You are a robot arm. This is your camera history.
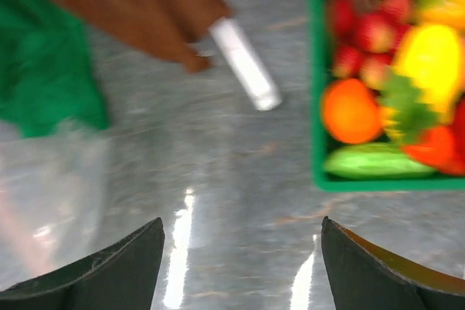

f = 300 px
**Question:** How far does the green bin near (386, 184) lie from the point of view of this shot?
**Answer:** About 33.0 centimeters.

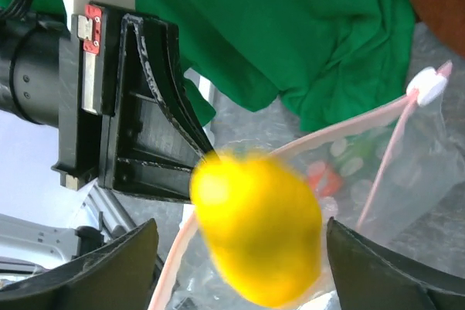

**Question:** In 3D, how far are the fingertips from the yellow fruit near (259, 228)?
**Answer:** About 1.0 centimeters.

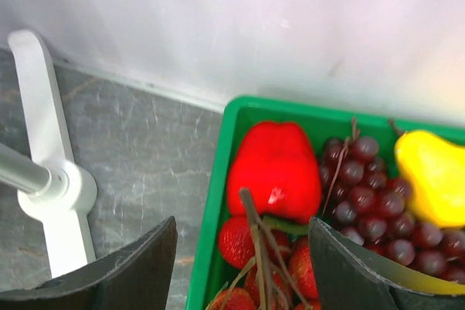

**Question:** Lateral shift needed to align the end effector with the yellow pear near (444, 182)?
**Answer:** Right 15.7 centimeters.

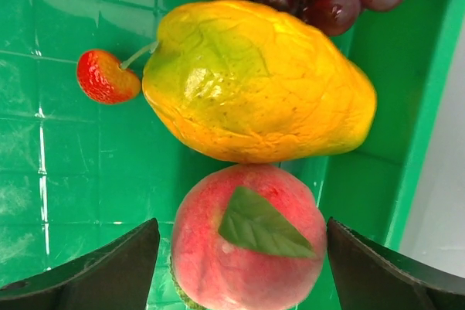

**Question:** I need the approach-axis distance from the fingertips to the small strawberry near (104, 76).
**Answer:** About 4.1 centimeters.

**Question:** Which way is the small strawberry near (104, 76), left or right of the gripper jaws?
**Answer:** Left.

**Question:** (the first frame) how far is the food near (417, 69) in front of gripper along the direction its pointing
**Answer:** About 18.8 centimeters.

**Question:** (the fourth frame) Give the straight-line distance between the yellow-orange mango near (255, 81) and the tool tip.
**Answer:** About 7.2 centimeters.

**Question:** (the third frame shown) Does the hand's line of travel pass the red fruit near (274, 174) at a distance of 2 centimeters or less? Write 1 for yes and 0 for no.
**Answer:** 0

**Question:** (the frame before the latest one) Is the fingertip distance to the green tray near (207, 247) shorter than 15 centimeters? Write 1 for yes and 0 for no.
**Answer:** 1

